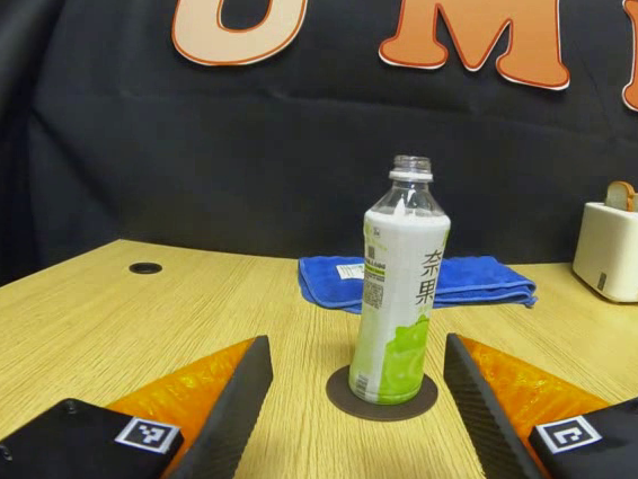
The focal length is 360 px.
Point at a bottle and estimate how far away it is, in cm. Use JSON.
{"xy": [401, 286], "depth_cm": 22.1}
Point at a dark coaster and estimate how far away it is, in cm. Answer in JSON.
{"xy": [384, 410], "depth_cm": 22.5}
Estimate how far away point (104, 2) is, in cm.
57.2
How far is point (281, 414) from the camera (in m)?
0.217
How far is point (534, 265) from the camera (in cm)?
67.2
